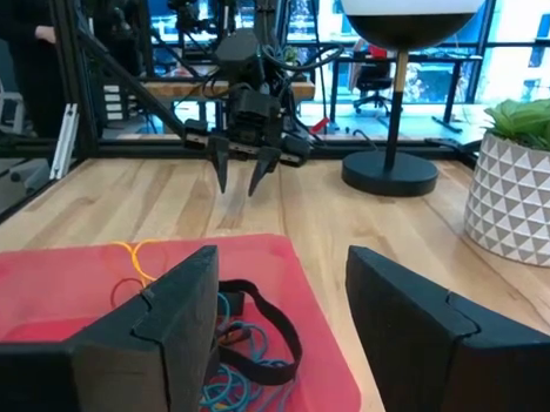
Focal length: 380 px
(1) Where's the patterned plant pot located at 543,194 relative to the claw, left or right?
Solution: Right
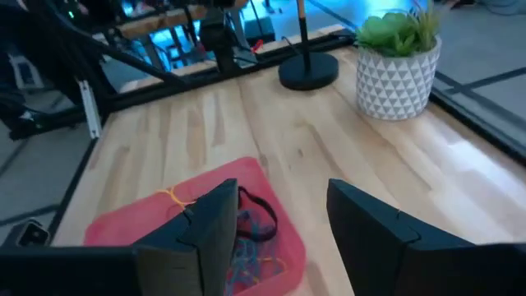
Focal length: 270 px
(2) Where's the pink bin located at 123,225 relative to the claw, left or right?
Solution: Left
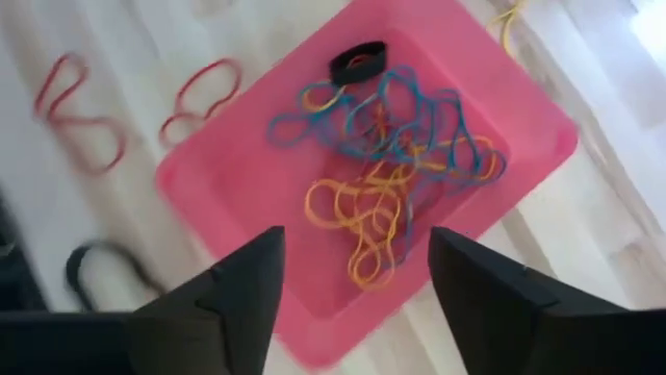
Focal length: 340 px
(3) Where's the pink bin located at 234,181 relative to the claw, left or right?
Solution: Left
